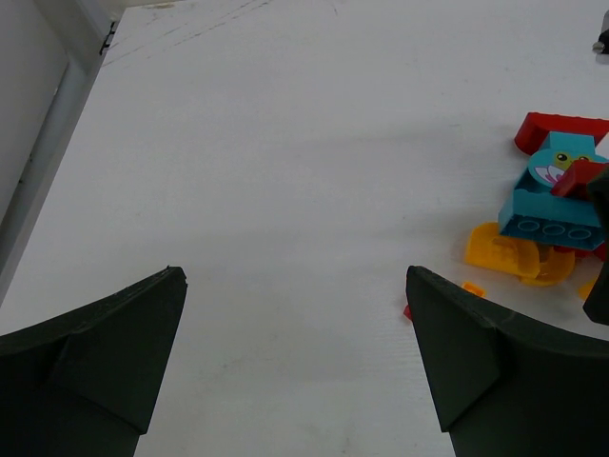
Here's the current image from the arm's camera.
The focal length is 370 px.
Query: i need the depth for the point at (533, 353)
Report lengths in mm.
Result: 66 mm
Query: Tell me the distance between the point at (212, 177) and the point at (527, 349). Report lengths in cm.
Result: 31.7 cm
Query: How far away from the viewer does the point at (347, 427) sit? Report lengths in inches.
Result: 9.3 in
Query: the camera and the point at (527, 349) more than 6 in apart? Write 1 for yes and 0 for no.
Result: 0
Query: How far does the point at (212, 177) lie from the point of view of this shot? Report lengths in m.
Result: 0.347 m
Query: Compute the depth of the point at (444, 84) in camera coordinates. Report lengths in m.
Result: 0.375 m
